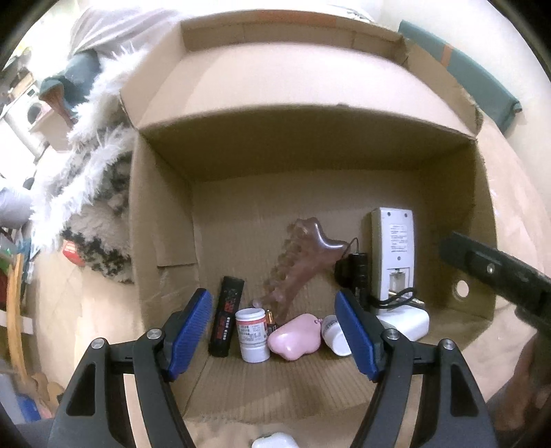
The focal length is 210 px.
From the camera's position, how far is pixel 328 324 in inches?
7.07

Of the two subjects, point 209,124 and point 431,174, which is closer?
point 209,124

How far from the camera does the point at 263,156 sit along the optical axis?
16.3 cm

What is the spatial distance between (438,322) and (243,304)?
210mm

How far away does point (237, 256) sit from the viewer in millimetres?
196

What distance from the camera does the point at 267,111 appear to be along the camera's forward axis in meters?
0.105

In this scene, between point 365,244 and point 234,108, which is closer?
point 234,108

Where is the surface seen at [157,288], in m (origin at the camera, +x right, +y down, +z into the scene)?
(-0.070, 0.032, 0.111)

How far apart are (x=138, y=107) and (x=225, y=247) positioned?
142 mm

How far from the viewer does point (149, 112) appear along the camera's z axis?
0.336 feet

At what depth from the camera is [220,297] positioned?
0.185 metres

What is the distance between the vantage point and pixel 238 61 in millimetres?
135

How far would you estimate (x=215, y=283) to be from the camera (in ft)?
0.631

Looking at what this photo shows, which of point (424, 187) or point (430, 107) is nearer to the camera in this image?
point (430, 107)

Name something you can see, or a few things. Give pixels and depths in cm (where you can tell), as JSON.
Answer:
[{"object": "black bar-shaped pack", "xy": [228, 317], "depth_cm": 18.1}, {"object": "green cushion", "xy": [465, 65]}, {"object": "pink heart-shaped case", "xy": [293, 335], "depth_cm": 16.8}, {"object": "white pill bottle", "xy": [253, 334], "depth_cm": 16.6}, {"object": "white remote", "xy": [396, 248], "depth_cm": 18.5}, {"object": "open cardboard box", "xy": [162, 213], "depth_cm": 13.0}]

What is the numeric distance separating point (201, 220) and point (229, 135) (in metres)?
0.097

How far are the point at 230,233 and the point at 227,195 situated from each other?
0.122 feet

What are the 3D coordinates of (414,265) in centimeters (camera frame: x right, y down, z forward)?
(16.2, 3.6, 20.4)
